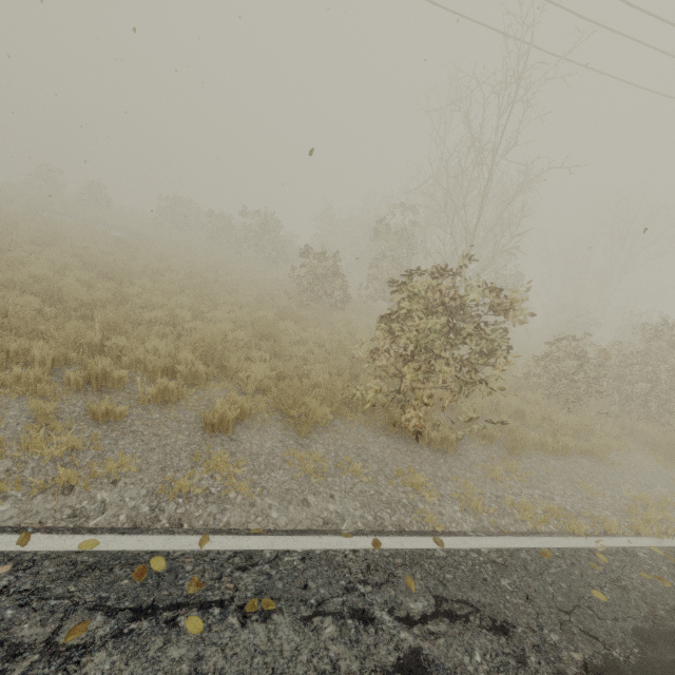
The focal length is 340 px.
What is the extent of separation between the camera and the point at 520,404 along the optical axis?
8.88 meters

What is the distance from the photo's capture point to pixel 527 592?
349 centimetres

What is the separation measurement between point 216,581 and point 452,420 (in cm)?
590

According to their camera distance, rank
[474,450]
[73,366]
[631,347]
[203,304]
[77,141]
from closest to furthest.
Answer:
[73,366] → [474,450] → [203,304] → [631,347] → [77,141]

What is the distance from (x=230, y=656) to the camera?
7.68ft

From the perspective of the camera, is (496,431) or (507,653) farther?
(496,431)

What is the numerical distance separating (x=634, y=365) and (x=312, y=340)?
10.2 metres

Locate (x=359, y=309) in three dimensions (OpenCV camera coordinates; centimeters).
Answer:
(97, -126, 1522)

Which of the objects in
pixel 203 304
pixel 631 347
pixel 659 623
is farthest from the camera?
pixel 631 347

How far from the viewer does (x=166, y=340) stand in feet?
24.1

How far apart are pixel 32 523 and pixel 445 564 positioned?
13.0ft

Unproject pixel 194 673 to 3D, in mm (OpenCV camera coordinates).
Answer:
(-935, 2197, 2207)

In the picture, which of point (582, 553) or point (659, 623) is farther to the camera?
point (582, 553)

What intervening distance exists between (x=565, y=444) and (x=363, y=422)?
457 centimetres

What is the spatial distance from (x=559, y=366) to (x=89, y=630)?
11.1m

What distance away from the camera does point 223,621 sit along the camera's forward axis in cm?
254

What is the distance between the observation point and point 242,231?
21125mm

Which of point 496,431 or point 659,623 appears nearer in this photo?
point 659,623

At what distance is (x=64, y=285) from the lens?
866 centimetres

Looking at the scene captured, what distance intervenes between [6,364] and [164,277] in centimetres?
706

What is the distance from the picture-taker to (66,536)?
113 inches

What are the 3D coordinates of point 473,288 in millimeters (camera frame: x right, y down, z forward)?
(2653, -960, 6605)

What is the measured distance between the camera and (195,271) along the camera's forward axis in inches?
555
